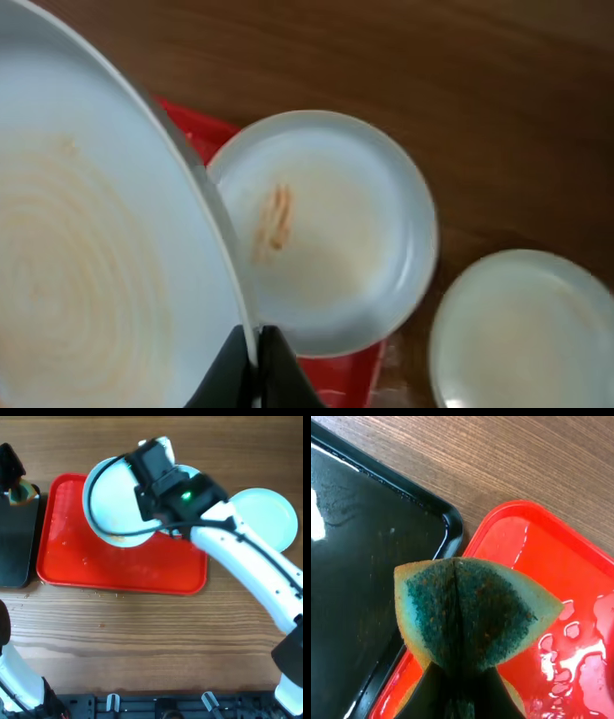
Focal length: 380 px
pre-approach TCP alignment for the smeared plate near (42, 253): 7.3 cm left, 0.4 cm up
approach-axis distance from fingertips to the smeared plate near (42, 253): 3.6 cm
